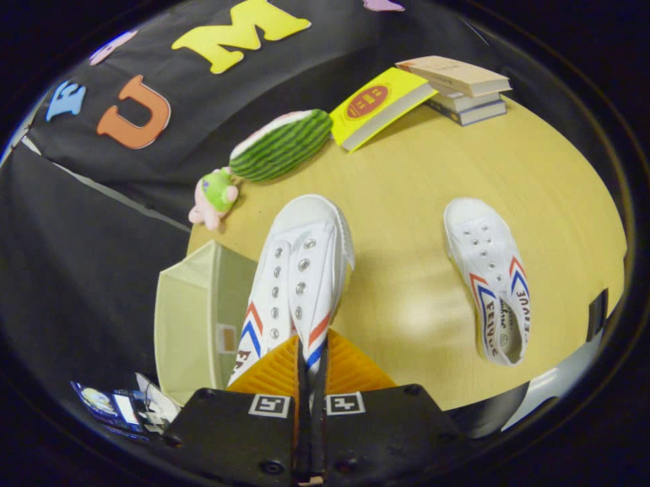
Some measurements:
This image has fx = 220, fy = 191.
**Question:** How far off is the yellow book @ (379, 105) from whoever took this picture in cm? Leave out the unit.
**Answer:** 35.4

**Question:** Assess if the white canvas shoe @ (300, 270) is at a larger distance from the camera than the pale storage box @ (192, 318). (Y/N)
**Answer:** N

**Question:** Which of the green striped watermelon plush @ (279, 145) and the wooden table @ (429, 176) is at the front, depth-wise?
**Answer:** wooden table

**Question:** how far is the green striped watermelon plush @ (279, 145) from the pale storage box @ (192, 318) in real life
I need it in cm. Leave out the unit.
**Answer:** 46.3

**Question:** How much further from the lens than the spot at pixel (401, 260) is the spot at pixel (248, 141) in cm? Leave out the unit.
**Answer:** 13.3

